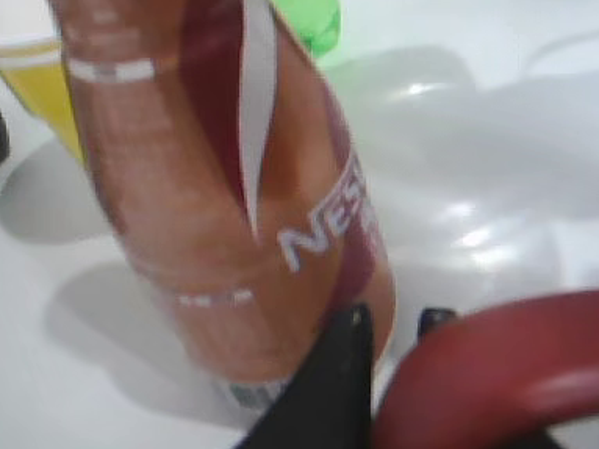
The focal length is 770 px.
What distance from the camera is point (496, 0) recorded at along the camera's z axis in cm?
31.3

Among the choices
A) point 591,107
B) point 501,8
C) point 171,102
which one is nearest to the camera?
point 171,102

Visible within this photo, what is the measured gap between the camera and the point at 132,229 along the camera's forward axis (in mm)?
161

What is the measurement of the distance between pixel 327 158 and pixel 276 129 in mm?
16

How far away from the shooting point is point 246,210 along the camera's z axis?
15.2cm

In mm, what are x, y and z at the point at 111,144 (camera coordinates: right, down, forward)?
(-35, -15, 148)

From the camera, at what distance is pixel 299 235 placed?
160 mm

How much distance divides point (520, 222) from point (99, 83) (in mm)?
134

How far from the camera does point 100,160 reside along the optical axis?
6.07 inches

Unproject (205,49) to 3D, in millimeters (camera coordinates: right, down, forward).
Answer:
(-16, -31, 136)

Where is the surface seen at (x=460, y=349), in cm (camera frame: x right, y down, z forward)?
(1.6, 1.2, 7.6)

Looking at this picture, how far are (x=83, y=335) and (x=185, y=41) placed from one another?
136 mm

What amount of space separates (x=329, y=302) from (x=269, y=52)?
2.32 inches

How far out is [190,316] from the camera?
17.3 centimetres

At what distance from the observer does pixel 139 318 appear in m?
0.243

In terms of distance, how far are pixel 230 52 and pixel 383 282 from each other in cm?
7.7

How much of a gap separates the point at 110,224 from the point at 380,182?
0.109 metres

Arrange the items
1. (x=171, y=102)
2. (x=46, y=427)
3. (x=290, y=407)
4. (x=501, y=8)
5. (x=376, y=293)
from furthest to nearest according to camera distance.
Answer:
1. (x=501, y=8)
2. (x=46, y=427)
3. (x=376, y=293)
4. (x=171, y=102)
5. (x=290, y=407)

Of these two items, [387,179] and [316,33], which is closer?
[387,179]

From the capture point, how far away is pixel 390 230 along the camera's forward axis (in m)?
0.237

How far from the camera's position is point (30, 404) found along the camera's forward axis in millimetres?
232

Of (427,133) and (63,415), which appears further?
(427,133)
